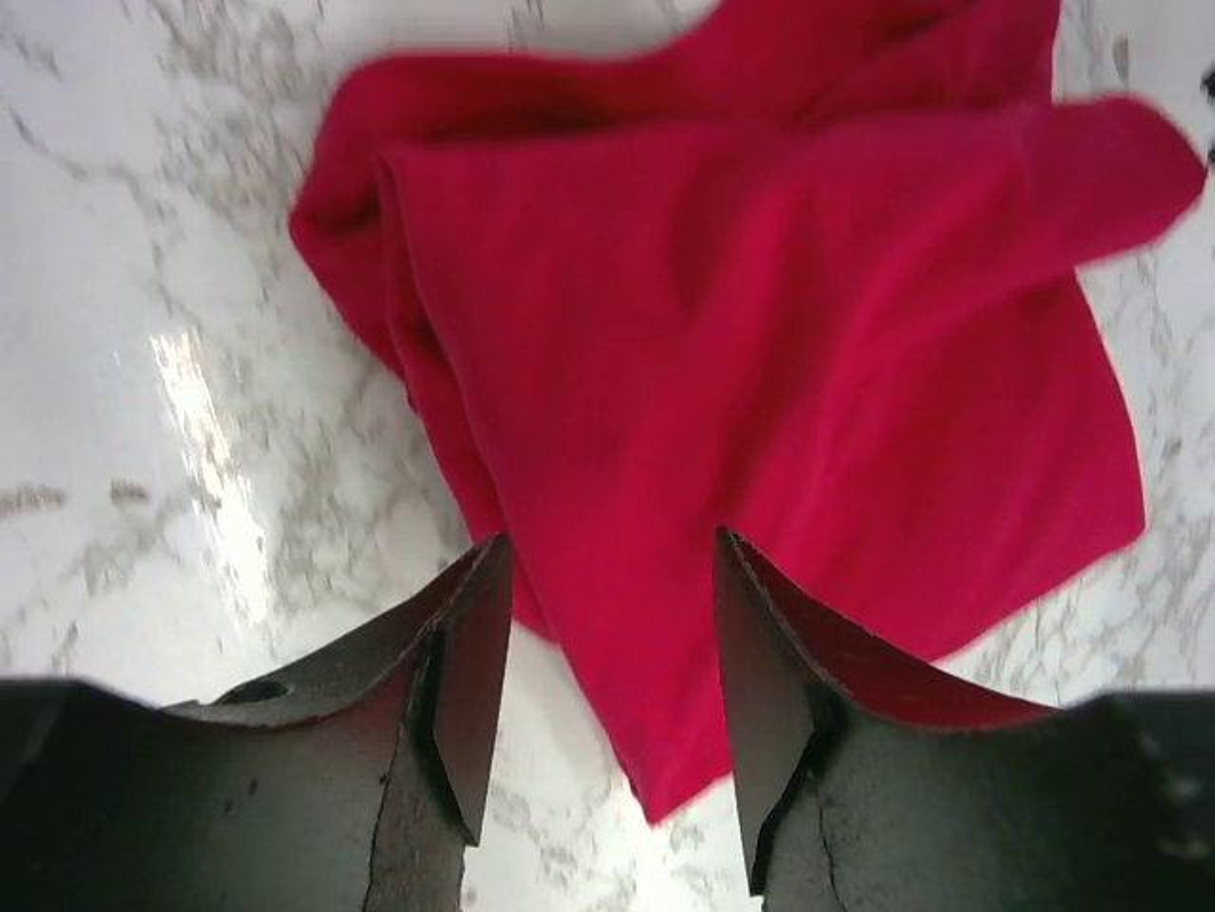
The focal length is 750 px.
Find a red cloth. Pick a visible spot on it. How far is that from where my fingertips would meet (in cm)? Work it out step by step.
Where the fingertips would meet: pixel (609, 552), depth: about 14.9 cm
Red cloth: pixel (741, 276), depth: about 18.4 cm
Forward = object depth - fingertip depth = 18.4 - 14.9 = 3.5 cm
Right of the fingertips: about 3.2 cm
Down from the fingertips: about -6.4 cm
Distance = sqrt(forward^2 + right^2 + down^2) = sqrt(3.5^2 + 3.2^2 + (-6.4)^2) = 8.0 cm
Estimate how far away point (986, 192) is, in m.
0.189
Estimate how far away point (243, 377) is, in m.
0.188
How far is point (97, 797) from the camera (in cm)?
3.6
